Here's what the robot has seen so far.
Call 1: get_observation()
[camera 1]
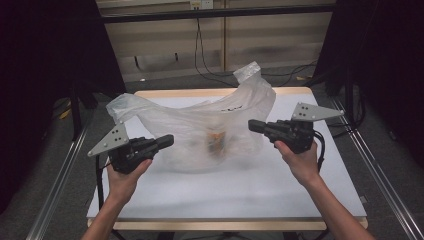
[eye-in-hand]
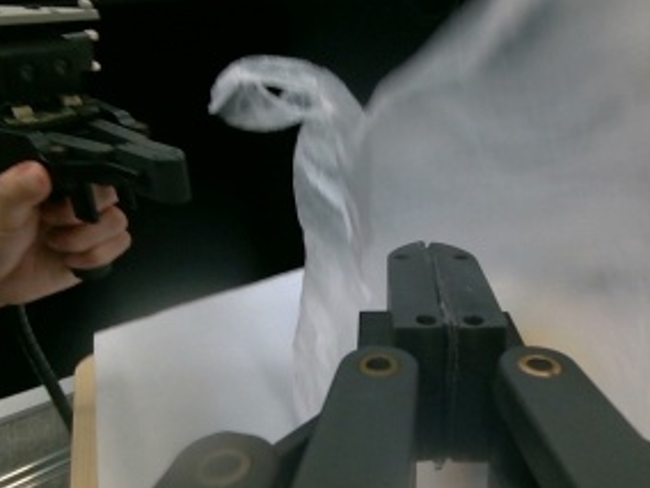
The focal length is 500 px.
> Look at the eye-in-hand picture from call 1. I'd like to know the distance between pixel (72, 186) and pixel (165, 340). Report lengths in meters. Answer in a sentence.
That's roughly 0.282 meters.
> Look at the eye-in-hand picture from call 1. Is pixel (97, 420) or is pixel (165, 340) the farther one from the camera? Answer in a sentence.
Pixel (165, 340) is more distant.
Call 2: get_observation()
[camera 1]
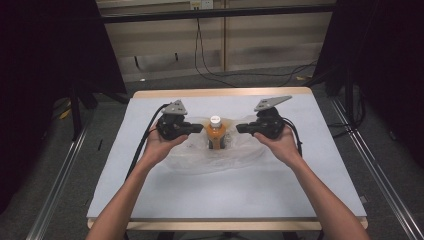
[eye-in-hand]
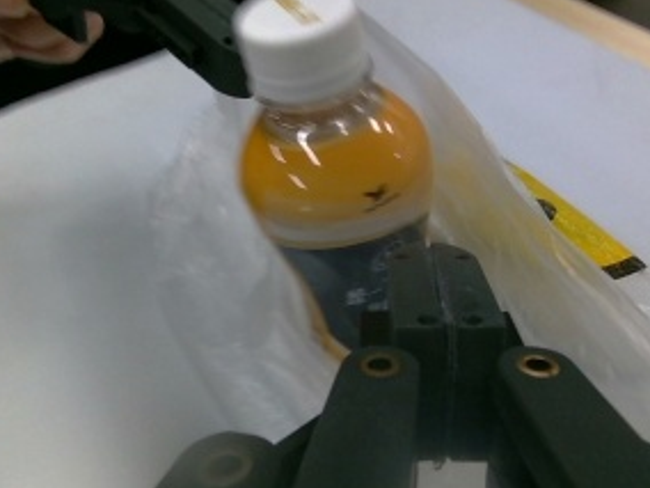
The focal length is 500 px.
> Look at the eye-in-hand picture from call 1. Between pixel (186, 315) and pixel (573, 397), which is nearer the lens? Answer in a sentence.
That would be pixel (573, 397).
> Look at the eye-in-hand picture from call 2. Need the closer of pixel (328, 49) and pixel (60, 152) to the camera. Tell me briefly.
pixel (328, 49)
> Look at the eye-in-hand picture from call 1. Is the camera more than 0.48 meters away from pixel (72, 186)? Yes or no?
No.
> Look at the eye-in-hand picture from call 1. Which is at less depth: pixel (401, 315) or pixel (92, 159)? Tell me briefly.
Pixel (401, 315), it seems.
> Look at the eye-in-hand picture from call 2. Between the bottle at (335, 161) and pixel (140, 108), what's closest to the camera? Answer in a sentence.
The nearer one is the bottle at (335, 161).
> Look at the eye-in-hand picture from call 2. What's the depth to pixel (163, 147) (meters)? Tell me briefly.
0.391 meters or so.
